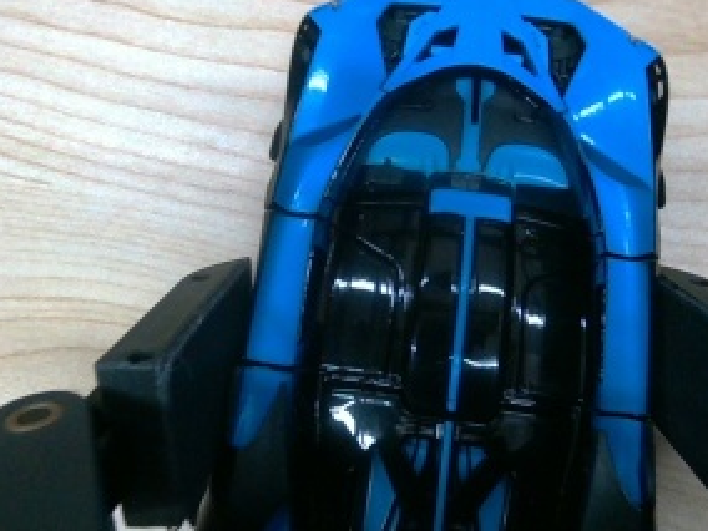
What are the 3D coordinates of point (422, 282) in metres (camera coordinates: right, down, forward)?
(0.010, 0.002, 0.076)

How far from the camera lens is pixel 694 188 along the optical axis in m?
0.111

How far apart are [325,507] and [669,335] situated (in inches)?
2.18

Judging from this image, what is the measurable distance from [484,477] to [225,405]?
0.123 ft

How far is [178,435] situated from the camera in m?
0.066

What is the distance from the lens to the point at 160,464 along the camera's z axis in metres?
0.066

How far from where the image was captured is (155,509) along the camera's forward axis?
0.067 m

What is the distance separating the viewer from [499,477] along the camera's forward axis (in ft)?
0.236

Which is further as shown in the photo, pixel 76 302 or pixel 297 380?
pixel 76 302

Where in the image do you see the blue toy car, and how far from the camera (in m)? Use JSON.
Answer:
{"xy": [462, 260], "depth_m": 0.076}

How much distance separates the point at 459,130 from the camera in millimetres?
82

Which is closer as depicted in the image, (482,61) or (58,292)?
(482,61)

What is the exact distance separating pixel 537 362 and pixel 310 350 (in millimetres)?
32

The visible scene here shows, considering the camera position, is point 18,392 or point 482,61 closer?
point 482,61

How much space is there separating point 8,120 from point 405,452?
0.115 m

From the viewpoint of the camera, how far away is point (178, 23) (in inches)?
5.13

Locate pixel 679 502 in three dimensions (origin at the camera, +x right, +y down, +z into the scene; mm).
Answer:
(59, 43, 94)

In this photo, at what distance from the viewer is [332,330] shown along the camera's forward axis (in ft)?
0.254
